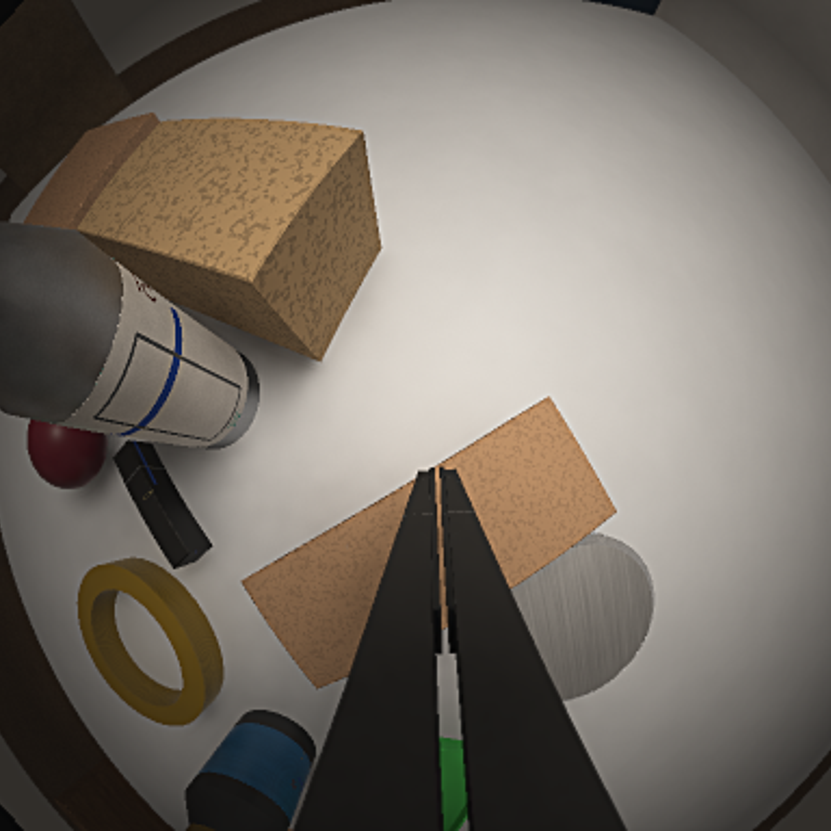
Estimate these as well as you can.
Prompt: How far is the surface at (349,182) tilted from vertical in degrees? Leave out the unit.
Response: 0

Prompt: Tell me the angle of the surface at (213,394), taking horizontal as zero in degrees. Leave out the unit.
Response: 90

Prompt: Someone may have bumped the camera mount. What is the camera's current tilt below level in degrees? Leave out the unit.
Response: 81

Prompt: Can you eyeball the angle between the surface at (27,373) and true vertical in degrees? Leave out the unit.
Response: 23

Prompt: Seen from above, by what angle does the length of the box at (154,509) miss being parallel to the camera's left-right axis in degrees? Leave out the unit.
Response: 50

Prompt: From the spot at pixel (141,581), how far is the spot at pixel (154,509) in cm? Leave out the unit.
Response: 4

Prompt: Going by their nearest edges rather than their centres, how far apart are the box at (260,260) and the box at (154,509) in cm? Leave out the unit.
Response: 8

